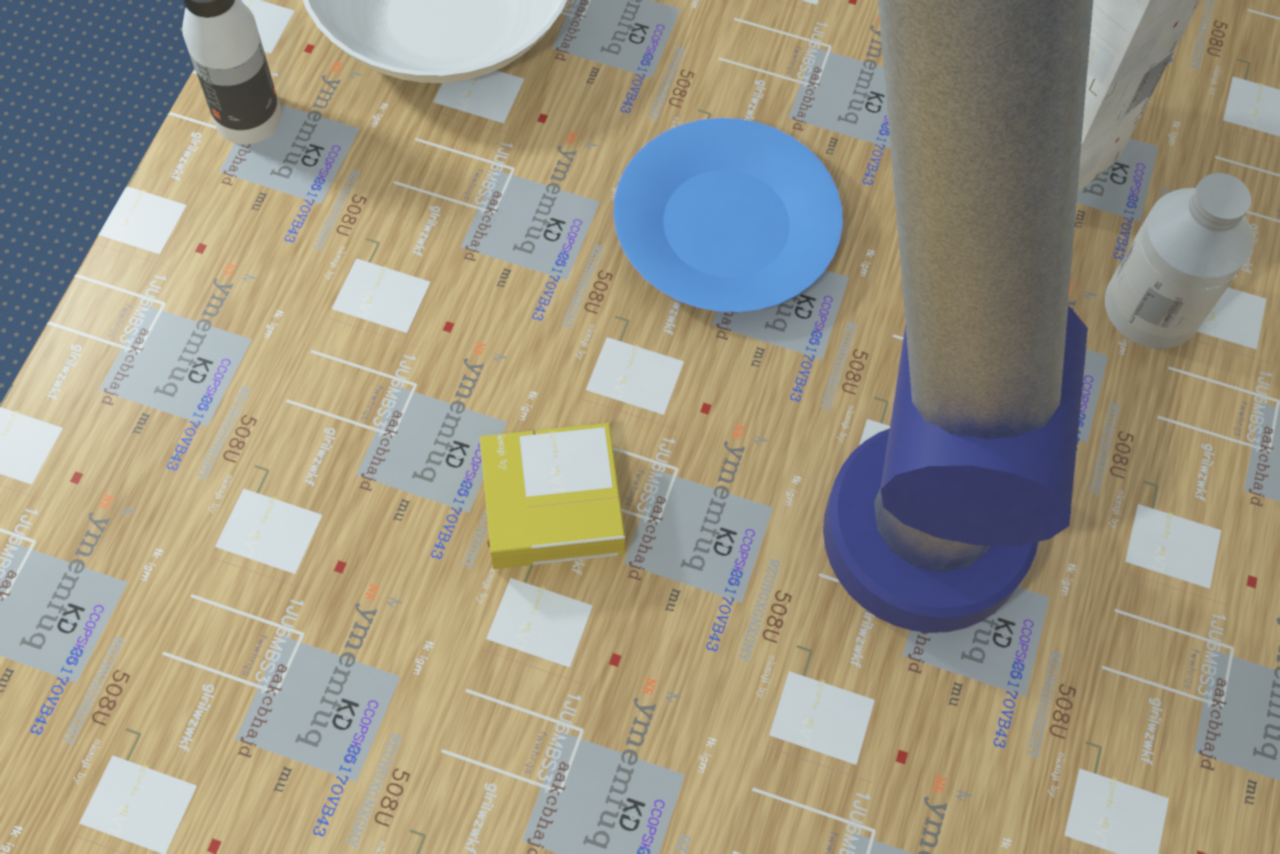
**Question:** The surface at 377,185 to the box at 552,495, how far? Answer in meters.
**Answer:** ~0.252 m.

**Question:** Tell me the distance from the viewpoint to the plate at 727,214. Answer in meters.
**Answer:** ~1.001 m.

**Question:** Estimate the camera's range to the surface at 972,149. Answer in meters.
**Answer:** ~0.537 m.

**Question:** Depth to the bottle at 1181,262, please. Answer in meters.
**Answer:** ~0.897 m.

**Question:** For the surface at 1042,324 and the box at 552,495, which is farther from the camera?
**Answer:** The box at 552,495.

**Question:** how far between the plate at 727,214 and the bottle at 1181,262
Answer in meters.
**Answer:** ~0.273 m.

**Question:** What is the depth value of the surface at 180,803? Answer in meters.
**Answer:** ~0.839 m.

